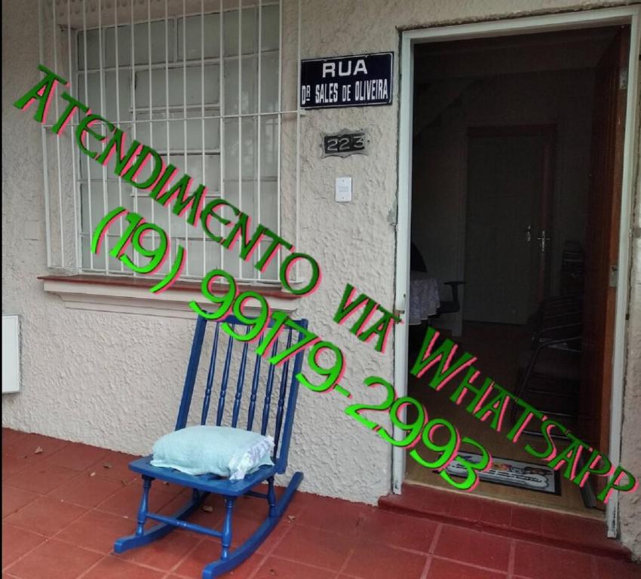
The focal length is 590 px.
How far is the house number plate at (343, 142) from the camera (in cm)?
250.4
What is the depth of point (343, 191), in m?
2.535
